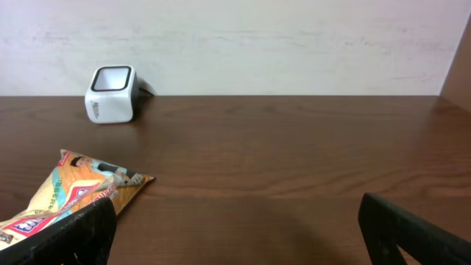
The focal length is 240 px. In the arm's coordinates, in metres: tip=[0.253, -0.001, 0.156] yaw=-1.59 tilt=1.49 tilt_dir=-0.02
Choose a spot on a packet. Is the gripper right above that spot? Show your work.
Packet: at (85, 179)
Spot straight below the gripper: below the picture
Error right in the picture ≈ -0.179 m
Error up in the picture ≈ 0.153 m
Picture right, in the arm's axes = (cos(yaw), sin(yaw)) = (cos(-1.59), sin(-1.59)) = (-0.019, -1.000)
Picture up, in the arm's axes = (-sin(yaw), cos(yaw)) = (1.000, -0.019)
Move = error right * picture right + error up * picture up = -0.179 * (-0.019, -1.000) + 0.153 * (1.000, -0.019) = (0.156, 0.176) m
New position = tip + move = (0.253, -0.001) + (0.156, 0.176) = (0.409, 0.175) m
Distance to move = sqrt(0.156^2 + 0.176^2) = 0.235 m
Lined up (within 0.02 m)? 0.235 >= 0.02, so no
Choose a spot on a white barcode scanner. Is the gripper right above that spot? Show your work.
White barcode scanner: at (112, 95)
Spot straight below the gripper: below the picture
Error right in the picture ≈ -0.237 m
Error up in the picture ≈ 0.368 m
Picture right, in the arm's axes = (cos(yaw), sin(yaw)) = (cos(-1.59), sin(-1.59)) = (-0.019, -1.000)
Picture up, in the arm's axes = (-sin(yaw), cos(yaw)) = (1.000, -0.019)
Move = error right * picture right + error up * picture up = -0.237 * (-0.019, -1.000) + 0.368 * (1.000, -0.019) = (0.373, 0.230) m
New position = tip + move = (0.253, -0.001) + (0.373, 0.230) = (0.626, 0.229) m
Distance to move = sqrt(0.373^2 + 0.230^2) = 0.438 m
Lined up (within 0.02 m)? 0.438 >= 0.02, so no
